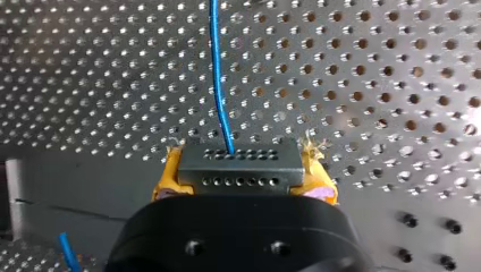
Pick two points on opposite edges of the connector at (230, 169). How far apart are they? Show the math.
Actual span ≈ 4.3 cm
Opposite edges: (176, 173), (302, 164)
Apparent span = √((302 - 176)² + (173 - 164)²) = 126 px
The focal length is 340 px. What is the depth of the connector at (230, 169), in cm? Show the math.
Distance from the camera = focal length · actual span / apparent span = 340 · 4.3 / 126 = 11.6 cm
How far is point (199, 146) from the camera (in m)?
0.128
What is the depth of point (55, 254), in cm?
39.2
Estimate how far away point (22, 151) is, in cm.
38.2
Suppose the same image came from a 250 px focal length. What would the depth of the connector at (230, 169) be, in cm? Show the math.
Distance from the camera = focal length · actual span / apparent span = 250 · 4.3 / 126 = 8.5 cm
